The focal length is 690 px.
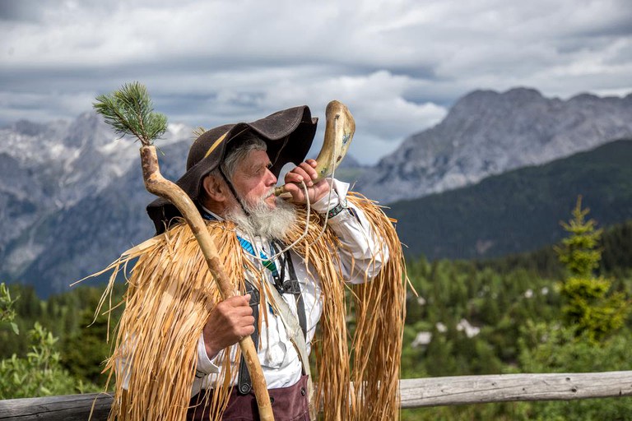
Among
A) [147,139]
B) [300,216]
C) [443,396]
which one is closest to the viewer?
[147,139]

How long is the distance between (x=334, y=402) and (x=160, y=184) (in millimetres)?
1249

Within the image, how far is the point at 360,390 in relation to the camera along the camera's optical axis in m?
3.04

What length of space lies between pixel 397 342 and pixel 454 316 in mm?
68423

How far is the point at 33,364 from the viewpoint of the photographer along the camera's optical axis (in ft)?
14.9

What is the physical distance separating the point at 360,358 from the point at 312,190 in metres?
0.82

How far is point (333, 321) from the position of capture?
2805 mm

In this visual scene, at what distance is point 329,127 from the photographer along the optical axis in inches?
102

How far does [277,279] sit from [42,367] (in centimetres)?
447

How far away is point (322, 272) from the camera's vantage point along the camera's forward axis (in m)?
2.75

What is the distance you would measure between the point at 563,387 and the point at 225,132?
2.92m

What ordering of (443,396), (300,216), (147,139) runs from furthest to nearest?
1. (443,396)
2. (300,216)
3. (147,139)

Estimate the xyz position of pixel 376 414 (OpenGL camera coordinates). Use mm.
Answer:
(262, -884, -2986)

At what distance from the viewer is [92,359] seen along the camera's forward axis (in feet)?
90.1

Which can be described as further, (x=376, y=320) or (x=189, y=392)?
(x=376, y=320)

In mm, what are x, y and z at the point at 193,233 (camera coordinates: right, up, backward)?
(-413, -79, -2326)

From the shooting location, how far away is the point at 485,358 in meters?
52.9

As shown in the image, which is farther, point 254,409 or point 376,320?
point 376,320

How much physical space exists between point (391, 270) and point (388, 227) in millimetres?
196

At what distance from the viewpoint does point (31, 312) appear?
220 ft

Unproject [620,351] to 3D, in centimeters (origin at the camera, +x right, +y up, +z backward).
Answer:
(376, -174, -851)

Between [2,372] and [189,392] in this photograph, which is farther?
[2,372]

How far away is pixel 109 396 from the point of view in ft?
10.1
